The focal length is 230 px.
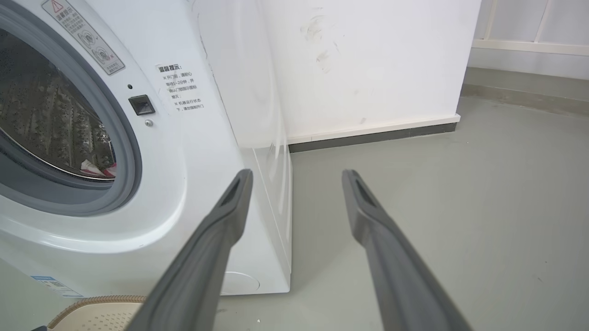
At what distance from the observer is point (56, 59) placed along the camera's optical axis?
23.4 centimetres

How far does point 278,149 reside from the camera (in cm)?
61.7

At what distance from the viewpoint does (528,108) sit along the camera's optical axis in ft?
3.23

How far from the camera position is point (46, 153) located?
0.51 m

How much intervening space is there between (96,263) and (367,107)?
0.92 m

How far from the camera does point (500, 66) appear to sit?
4.051 ft

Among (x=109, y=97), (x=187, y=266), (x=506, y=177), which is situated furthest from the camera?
(x=506, y=177)

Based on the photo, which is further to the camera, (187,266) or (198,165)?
(198,165)

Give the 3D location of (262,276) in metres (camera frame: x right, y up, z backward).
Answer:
(-0.062, -0.240, -0.469)

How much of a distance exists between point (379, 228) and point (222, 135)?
0.23 meters

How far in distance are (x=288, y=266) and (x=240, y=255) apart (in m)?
0.15

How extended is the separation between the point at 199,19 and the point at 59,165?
0.48 m

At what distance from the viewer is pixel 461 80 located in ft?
2.66

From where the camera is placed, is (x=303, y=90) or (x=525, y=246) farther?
(x=303, y=90)

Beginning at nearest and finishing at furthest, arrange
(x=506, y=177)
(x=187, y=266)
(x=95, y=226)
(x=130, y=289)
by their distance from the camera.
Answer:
1. (x=187, y=266)
2. (x=95, y=226)
3. (x=130, y=289)
4. (x=506, y=177)

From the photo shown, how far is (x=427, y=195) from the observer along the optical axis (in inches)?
27.71

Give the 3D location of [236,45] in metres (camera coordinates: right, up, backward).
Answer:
(-0.081, 0.169, -0.331)

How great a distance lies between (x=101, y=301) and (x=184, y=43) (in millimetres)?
517

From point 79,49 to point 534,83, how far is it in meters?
1.68

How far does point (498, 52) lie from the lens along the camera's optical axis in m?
1.20

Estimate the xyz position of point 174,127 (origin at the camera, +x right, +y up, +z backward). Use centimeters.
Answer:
(-13.5, 3.9, -26.1)

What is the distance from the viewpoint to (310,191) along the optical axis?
80.8 centimetres

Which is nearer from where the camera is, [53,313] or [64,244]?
[64,244]
